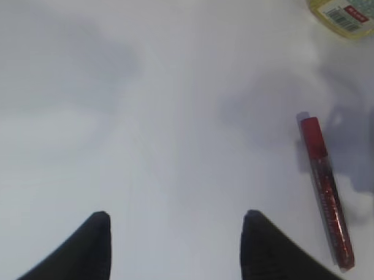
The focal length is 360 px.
- measured distance the point at (275, 182) to the red tube seen at (327, 189): 3.9 cm
- camera depth of the red tube seen at (327, 189): 29.1 cm
- spatial distance the point at (26, 28) to the point at (179, 199): 17.2 cm
- depth at the point at (157, 31): 27.7 cm
- sensor-to-point at (179, 199) distance: 28.2 cm
- the point at (131, 237) z-depth: 27.6 cm
- dist the point at (157, 31) to the point at (131, 237): 16.0 cm
- closer one (the point at (316, 109), the point at (26, 28)): The point at (26, 28)
